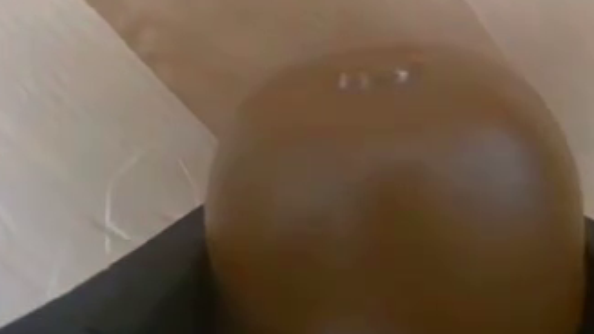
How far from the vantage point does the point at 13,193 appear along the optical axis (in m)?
0.099

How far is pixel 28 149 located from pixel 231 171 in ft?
0.120

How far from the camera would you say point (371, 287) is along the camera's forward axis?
0.070 metres

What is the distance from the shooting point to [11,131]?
9.5 centimetres

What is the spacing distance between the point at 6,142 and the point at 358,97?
0.058 meters

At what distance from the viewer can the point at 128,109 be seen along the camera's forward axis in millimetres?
94

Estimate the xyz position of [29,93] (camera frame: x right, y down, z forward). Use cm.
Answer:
(-4.1, -1.1, 9.3)

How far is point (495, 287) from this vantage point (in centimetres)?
6.9

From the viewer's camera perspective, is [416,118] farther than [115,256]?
No

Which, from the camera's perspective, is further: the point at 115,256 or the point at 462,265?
the point at 115,256

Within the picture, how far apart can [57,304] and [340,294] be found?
0.104 feet

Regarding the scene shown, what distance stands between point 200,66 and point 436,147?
41 mm

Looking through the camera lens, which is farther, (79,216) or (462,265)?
(79,216)

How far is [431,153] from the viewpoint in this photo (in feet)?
0.227

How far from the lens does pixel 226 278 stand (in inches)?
3.14

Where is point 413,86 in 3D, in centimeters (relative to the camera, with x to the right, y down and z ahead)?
(1.5, -1.0, 7.4)

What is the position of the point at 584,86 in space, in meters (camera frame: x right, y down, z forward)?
(0.047, -0.013, 0.093)

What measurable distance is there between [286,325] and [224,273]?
11 millimetres

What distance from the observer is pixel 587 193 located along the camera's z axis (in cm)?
10.0

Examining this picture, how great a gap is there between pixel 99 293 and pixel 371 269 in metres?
0.031

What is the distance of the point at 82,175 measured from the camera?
3.87 inches
